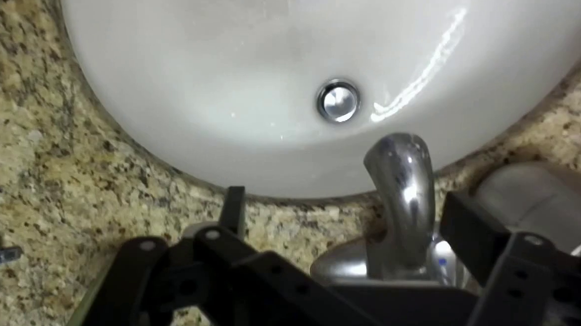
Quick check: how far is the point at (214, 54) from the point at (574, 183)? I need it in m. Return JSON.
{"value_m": 0.272}
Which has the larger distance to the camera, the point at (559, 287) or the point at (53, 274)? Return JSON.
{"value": "point at (53, 274)"}
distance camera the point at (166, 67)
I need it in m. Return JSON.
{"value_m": 0.284}
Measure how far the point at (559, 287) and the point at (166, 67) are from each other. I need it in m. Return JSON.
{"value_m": 0.272}
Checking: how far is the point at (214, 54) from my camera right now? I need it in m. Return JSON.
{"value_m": 0.284}
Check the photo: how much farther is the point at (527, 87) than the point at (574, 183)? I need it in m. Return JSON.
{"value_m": 0.063}
